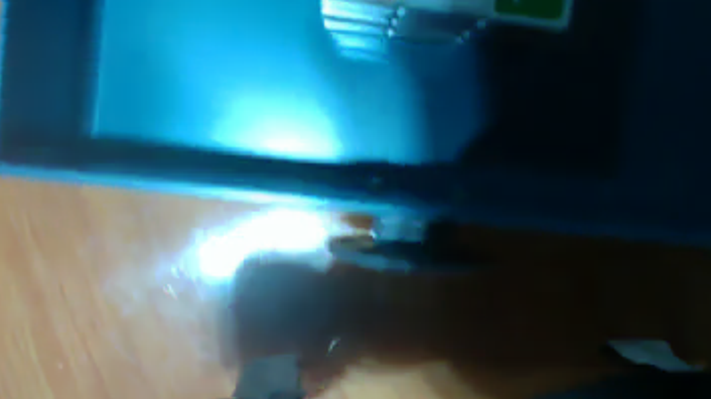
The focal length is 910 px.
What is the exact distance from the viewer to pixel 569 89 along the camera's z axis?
247mm

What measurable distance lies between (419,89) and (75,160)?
9.3 centimetres

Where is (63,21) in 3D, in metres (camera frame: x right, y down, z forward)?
(-0.073, -0.045, 0.223)

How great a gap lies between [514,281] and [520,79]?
54mm

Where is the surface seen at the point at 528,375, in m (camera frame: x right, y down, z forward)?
(0.046, 0.047, 0.252)

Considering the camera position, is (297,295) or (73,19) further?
(297,295)

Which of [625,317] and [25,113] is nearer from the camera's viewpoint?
[25,113]

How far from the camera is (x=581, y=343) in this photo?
0.824ft

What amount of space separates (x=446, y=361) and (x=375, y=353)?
0.063 feet

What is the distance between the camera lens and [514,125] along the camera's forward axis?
24.7 cm

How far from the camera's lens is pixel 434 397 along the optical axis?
0.252 meters

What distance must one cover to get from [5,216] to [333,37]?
0.104 m

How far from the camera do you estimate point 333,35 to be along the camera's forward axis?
24.5 centimetres

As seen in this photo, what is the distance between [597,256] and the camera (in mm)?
250

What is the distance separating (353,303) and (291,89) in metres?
0.061

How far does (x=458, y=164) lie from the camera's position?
0.248m

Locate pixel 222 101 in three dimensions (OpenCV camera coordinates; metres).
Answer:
(-0.036, -0.027, 0.246)

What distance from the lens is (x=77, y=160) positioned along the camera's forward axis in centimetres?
22.9

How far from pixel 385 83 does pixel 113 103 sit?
75 mm

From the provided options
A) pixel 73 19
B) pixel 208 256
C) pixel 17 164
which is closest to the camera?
pixel 17 164

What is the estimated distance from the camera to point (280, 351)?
0.251 m

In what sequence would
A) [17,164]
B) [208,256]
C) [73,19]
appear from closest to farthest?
[17,164] < [73,19] < [208,256]

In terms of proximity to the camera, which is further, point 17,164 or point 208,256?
point 208,256
